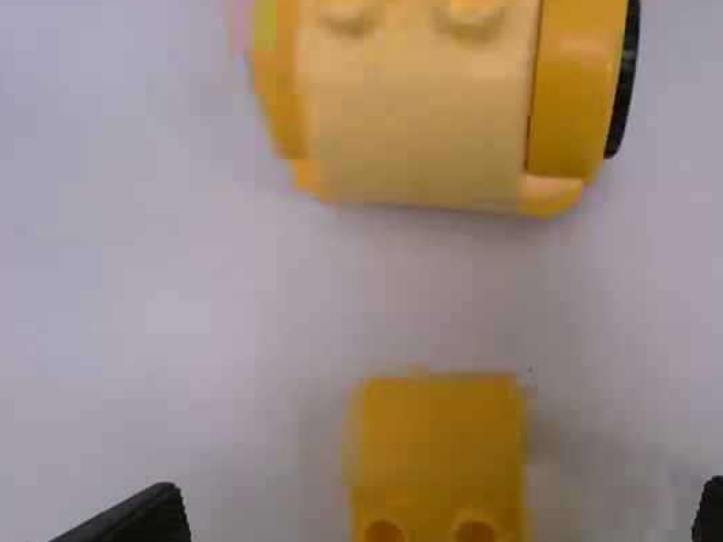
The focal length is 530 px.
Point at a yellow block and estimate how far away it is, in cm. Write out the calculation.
Pixel: (436, 447)
Edges: (352, 514), (524, 504)
Size in pixels = sqrt((524 - 352)^2 + (514 - 504)^2) = 172 px
Real size ≈ 3.1 cm
Depth = focal length * real size / size in pixels = 530 * 3.1 / 172 = 9.6 cm
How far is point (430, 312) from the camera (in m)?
0.114
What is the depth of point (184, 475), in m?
0.127
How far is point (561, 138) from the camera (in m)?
0.080
